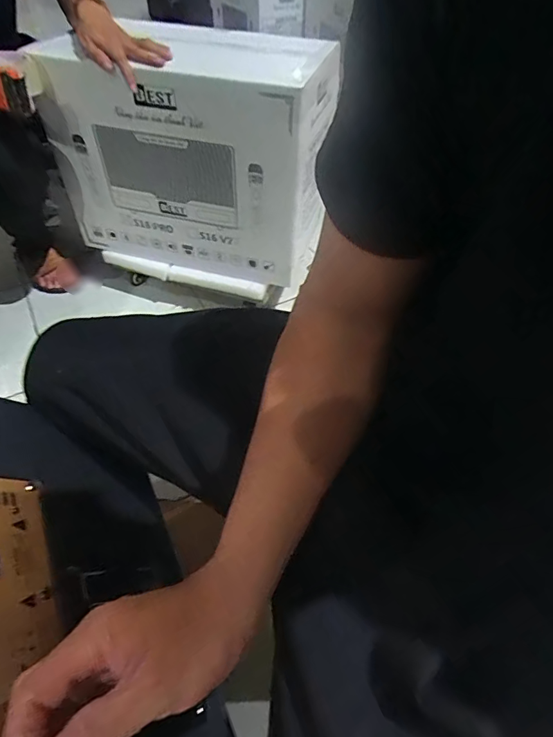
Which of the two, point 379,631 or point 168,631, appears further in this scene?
point 379,631

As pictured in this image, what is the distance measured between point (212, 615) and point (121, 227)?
3.198ft

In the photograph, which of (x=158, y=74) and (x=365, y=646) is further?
(x=158, y=74)

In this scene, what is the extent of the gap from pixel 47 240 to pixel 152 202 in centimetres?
44.9

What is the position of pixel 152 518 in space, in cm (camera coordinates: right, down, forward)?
(-11.9, 14.3, 41.0)

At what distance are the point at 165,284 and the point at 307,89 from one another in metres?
0.565

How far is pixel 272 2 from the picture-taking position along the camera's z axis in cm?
228.7

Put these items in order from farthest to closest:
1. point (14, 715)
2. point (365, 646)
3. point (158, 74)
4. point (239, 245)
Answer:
point (239, 245) > point (158, 74) > point (365, 646) > point (14, 715)

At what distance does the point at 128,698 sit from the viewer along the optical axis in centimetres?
20.5

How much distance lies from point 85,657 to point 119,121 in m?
0.889

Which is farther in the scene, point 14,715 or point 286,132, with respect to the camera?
point 286,132

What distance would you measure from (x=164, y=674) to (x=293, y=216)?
84.6 centimetres

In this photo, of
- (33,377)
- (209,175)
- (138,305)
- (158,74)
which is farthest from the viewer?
(138,305)

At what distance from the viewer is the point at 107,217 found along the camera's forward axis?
39.86 inches

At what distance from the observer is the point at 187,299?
1135 millimetres

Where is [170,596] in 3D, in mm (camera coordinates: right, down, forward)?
(-59, 127, 237)

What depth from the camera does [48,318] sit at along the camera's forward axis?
3.725ft

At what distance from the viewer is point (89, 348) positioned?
45.0 centimetres

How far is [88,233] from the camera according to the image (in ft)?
3.476

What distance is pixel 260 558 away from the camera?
0.842ft

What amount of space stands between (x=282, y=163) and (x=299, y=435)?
685 mm

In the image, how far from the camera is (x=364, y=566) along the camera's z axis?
0.332m

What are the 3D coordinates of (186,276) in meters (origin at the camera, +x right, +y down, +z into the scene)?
(-0.226, -0.231, 1.075)
